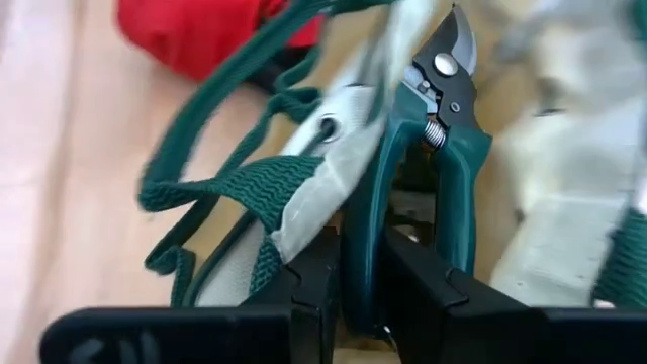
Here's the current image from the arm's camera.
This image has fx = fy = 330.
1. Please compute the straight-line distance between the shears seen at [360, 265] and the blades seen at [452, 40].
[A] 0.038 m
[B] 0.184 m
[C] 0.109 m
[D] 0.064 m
C
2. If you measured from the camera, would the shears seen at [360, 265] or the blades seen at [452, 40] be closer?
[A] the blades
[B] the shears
B
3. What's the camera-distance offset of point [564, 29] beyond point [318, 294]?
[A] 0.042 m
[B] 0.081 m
B
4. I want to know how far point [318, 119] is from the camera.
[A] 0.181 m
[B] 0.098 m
B
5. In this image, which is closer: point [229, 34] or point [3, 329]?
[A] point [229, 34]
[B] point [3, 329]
B
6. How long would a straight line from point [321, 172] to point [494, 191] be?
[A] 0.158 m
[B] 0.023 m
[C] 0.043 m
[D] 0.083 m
D
